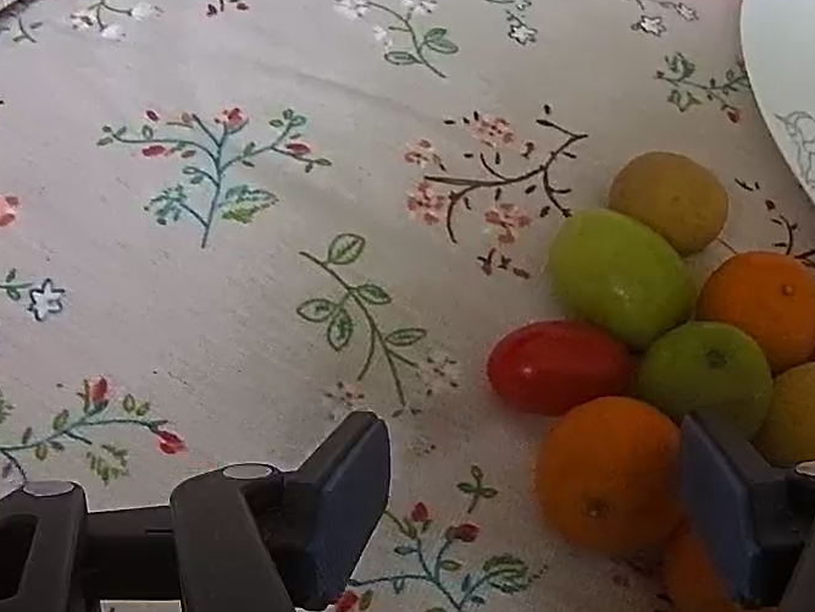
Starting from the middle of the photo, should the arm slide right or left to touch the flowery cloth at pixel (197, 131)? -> Left.
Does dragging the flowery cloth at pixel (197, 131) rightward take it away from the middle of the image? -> No.
